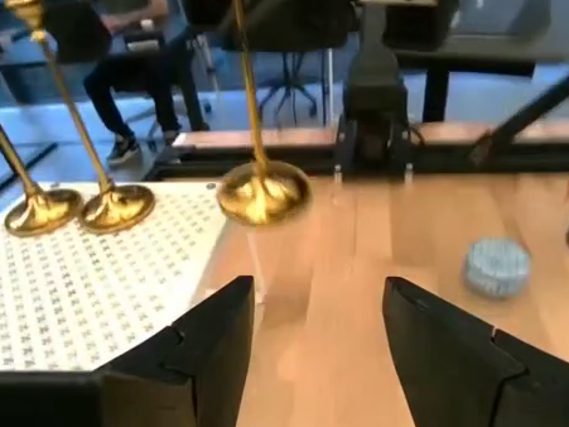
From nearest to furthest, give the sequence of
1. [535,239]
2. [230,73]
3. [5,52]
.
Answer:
[535,239], [5,52], [230,73]

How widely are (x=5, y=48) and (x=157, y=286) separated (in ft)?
8.155

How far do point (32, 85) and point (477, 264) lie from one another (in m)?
4.035

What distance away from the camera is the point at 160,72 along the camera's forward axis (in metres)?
2.136

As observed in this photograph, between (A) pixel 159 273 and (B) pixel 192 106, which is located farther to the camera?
(B) pixel 192 106

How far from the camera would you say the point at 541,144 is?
2.102ft

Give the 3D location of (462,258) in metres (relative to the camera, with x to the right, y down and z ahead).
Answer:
(0.212, 0.054, 0.488)

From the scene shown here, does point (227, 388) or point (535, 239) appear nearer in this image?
point (227, 388)

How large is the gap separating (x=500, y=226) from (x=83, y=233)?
0.485 m

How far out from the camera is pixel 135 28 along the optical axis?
209.9 cm

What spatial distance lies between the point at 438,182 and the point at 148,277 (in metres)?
0.478

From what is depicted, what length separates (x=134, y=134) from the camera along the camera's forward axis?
9.253 feet

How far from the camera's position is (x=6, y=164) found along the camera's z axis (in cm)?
282.4

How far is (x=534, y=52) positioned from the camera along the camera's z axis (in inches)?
33.51

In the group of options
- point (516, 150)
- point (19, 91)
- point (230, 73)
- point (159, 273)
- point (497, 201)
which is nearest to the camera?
point (159, 273)

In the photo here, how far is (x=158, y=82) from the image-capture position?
2.179 m

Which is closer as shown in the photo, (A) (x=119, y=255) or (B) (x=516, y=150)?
(A) (x=119, y=255)

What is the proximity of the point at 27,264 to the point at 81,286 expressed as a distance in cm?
6.4

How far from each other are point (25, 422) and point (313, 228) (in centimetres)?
53.5

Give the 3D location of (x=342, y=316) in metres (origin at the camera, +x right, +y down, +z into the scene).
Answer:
(0.062, 0.111, 0.439)

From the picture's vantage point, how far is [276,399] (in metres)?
0.368

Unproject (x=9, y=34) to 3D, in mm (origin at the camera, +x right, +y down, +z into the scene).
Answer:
(-1597, -1034, 2349)

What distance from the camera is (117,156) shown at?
8.988 feet
